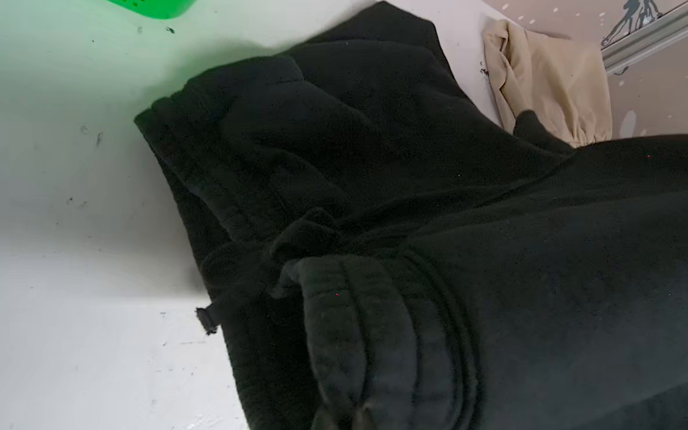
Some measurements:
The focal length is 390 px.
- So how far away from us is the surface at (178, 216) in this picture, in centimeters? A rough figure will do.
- around 29 cm
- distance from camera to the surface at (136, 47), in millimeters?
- around 300 mm
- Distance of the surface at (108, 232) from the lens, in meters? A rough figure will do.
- around 0.26 m
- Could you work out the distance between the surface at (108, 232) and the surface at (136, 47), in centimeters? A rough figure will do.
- around 14 cm
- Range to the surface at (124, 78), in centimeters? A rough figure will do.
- around 29 cm
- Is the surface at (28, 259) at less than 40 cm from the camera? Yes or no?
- yes
